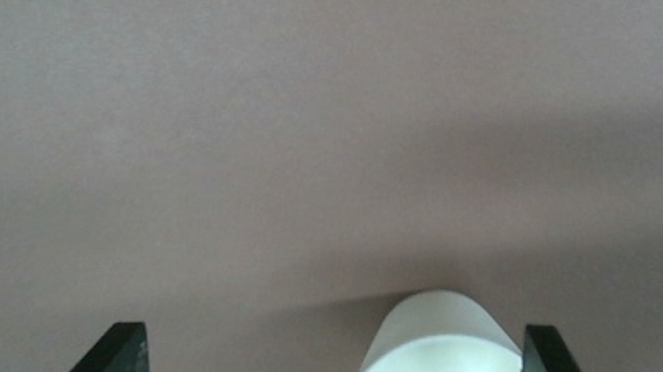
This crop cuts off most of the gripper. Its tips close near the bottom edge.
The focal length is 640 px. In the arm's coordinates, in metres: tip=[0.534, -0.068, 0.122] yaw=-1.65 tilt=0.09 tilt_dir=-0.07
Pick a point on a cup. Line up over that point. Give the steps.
Cup: pixel (459, 359)
Spot straight below the gripper: (354, 253)
Offset right in the picture: about 0.048 m
Offset up in the picture: about -0.050 m
Picture right, in the arm's axes = (cos(yaw), sin(yaw)) = (cos(-1.65), sin(-1.65)) = (-0.079, -0.997)
Picture up, in the arm's axes = (-sin(yaw), cos(yaw)) = (0.997, -0.079)
Move = offset right * picture right + offset up * picture up = 0.048 * (-0.079, -0.997) + (-0.050) * (0.997, -0.079) = (-0.054, -0.044) m
Goal = tip + move = (0.534, -0.068) + (-0.054, -0.044) = (0.480, -0.112) m
Length of the move = sqrt((-0.054)^2 + (-0.044)^2) = 0.070 m
Already lined up (within 0.02 m)? 0.070 >= 0.02, so no
